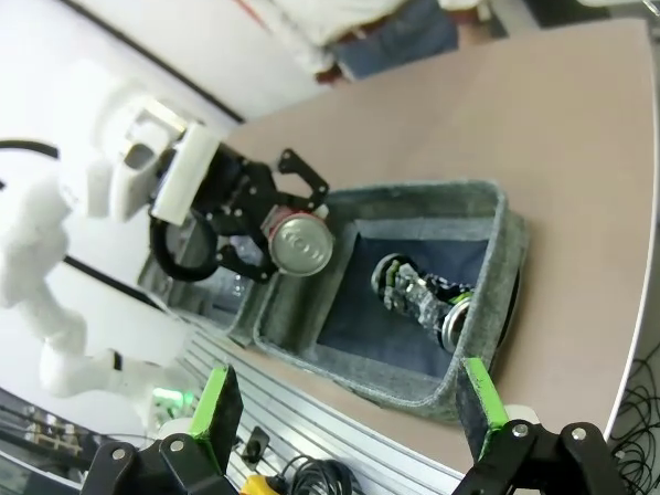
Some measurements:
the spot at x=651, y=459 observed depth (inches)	26.2
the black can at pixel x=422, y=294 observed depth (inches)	15.4
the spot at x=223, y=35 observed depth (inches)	61.8
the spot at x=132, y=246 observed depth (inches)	58.6
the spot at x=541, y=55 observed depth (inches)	18.5
